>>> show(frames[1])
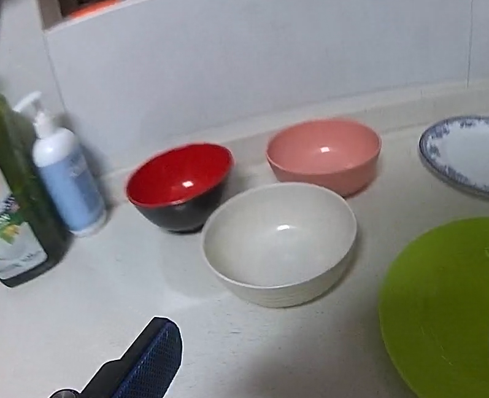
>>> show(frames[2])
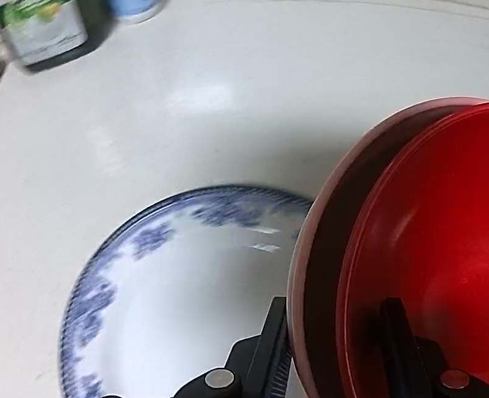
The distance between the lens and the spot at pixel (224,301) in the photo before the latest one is 31.5 cm.
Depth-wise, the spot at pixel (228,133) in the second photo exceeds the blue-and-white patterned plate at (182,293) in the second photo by 5.8 cm.
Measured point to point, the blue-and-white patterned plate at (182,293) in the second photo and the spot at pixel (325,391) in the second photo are 15.9 cm apart.
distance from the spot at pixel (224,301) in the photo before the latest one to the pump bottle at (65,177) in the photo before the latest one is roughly 23.0 cm
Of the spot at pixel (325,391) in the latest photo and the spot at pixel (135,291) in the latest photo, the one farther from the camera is the spot at pixel (135,291) in the latest photo.
